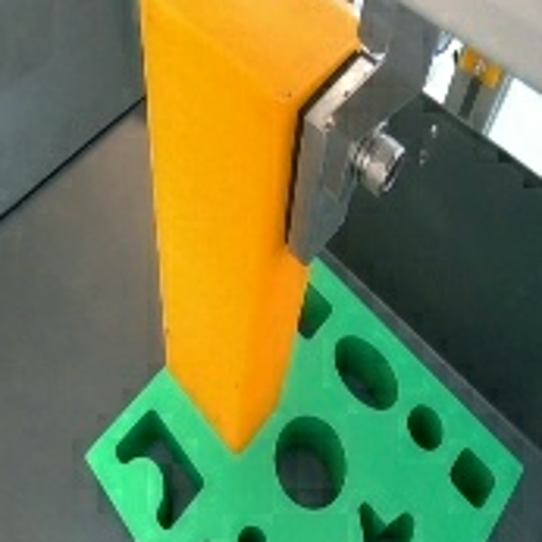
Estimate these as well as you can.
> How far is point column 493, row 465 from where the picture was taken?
38 cm
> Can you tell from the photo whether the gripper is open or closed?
No, it isn't clear
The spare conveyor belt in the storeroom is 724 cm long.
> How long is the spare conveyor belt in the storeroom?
724 cm
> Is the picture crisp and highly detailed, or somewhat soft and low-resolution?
Somewhat soft and low-resolution
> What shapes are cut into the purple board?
The board is green, not purple; its cutouts include ovals
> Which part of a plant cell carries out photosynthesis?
The chloroplast
